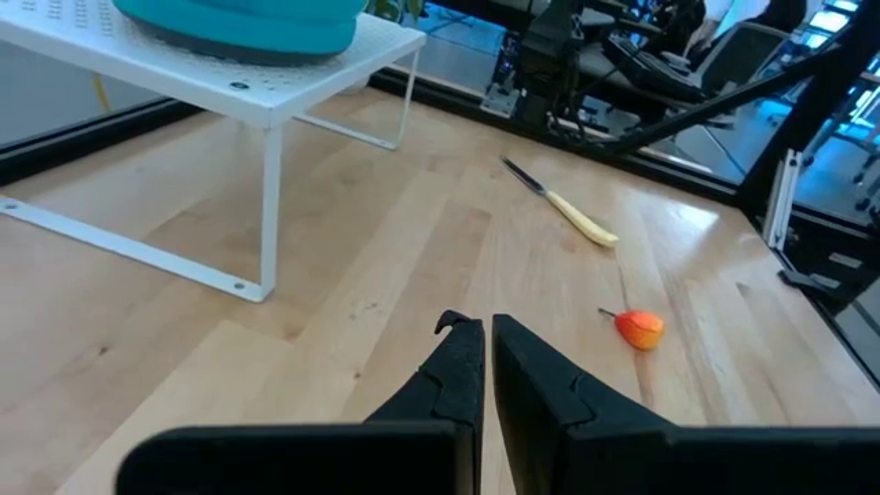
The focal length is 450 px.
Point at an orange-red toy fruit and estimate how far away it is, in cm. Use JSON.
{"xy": [640, 325], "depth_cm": 35.4}
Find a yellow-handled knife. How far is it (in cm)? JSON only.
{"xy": [597, 234], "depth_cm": 48.0}
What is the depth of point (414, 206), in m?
0.453
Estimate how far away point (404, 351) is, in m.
0.294
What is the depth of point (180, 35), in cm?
23.7
